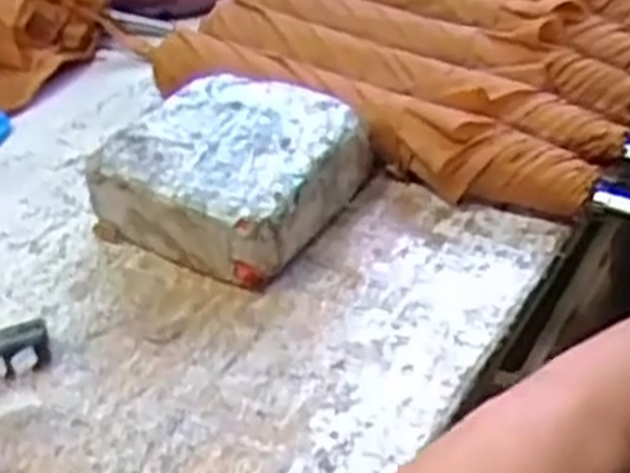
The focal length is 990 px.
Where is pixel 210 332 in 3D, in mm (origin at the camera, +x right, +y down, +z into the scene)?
(-53, 48, 497)

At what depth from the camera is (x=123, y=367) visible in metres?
0.481

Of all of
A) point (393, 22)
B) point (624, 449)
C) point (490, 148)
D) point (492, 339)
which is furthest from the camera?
point (393, 22)

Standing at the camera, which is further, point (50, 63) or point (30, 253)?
point (50, 63)

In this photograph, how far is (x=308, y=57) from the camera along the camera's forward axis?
2.039 feet

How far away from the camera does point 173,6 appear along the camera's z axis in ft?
2.486

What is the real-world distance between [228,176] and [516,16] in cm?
24.1

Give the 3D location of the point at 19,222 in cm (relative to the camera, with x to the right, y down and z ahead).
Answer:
(-17.2, -0.8, 57.5)

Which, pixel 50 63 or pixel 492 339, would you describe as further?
pixel 50 63

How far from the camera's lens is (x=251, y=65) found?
0.616 meters

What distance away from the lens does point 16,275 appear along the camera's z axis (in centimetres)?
54.2

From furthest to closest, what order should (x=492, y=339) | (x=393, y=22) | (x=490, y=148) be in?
1. (x=393, y=22)
2. (x=490, y=148)
3. (x=492, y=339)

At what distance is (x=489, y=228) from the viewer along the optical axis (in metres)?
0.544

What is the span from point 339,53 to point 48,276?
22.9 centimetres

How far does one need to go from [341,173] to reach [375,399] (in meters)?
0.142

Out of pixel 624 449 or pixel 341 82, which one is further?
pixel 341 82

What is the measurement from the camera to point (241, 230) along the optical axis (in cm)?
48.8

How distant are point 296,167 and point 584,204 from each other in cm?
15.7

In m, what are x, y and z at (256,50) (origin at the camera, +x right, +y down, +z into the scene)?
(-0.037, -0.119, 0.629)

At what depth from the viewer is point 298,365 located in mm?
476

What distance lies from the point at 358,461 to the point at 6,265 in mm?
239

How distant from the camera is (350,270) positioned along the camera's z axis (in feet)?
1.728

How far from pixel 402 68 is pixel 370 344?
20.1cm
